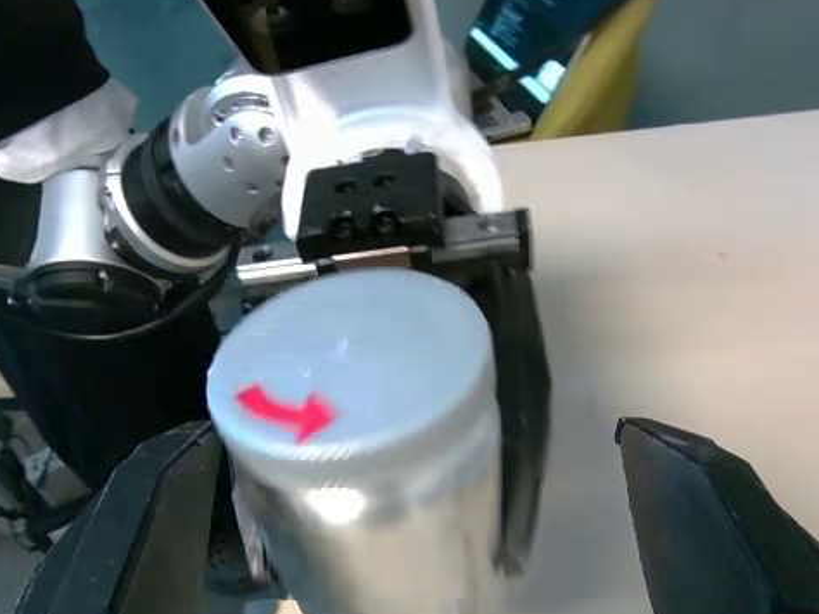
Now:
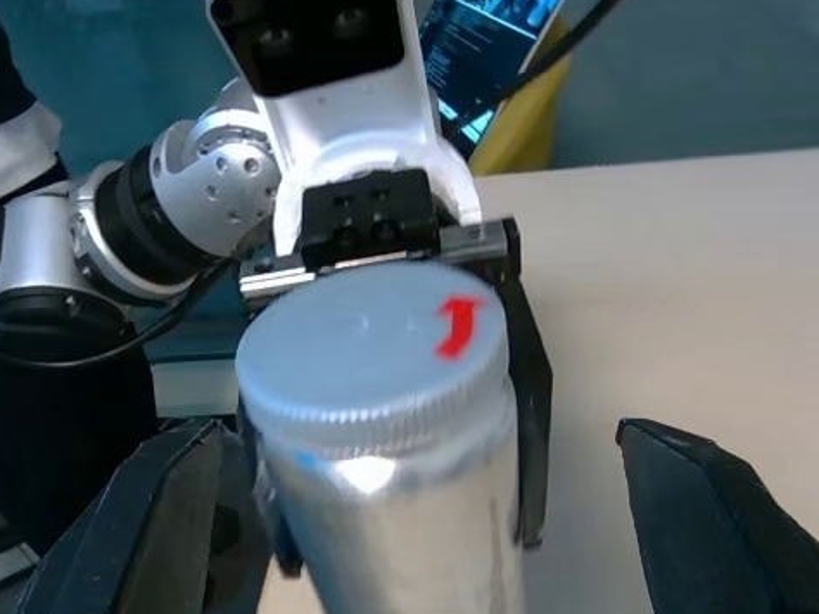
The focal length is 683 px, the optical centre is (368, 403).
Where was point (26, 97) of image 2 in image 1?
[100, 74]
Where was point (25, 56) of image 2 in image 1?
[103, 34]
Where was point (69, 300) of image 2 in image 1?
[102, 274]
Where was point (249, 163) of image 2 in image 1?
[264, 132]
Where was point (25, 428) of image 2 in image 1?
[100, 398]
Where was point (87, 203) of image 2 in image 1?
[114, 176]
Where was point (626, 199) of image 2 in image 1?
[708, 158]
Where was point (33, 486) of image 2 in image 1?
[110, 454]
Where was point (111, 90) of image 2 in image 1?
[185, 64]
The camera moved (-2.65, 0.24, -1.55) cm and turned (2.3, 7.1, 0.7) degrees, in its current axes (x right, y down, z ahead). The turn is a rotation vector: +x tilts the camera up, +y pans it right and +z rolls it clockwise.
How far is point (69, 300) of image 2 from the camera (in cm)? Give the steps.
Same point in image 1: (102, 274)
Lens distortion: small
Without the rotation = (102, 274) rotated by (-2.3, -7.1, -0.7) degrees = (0, 299)
Shift in x = 0 − 69 = -69 px
Pixels from centre = 0 − 368 = -368 px
Depth = (focal length × move right − pixels from centre × move ahead) / shift = (683 × (-2.65) − (-368) × (-1.55)) / (-69) = (-1809.95 − 570.4) / (-69) = -2380.35 / (-69) = 34.5 cm
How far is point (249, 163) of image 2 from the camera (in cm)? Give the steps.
Same point in image 1: (264, 132)
Lens distortion: small
Without the rotation = (264, 132) rotated by (-2.3, -7.1, -0.7) degrees = (174, 158)
Shift in x = 174 − 249 = -75 px
Pixels from centre = 174 − 368 = -194 px
Depth = (focal length × move right − pixels from centre × move ahead) / shift = (683 × (-2.65) − (-194) × (-1.55)) / (-75) = (-1809.95 − 300.7) / (-75) = -2110.65 / (-75) = 28.1 cm
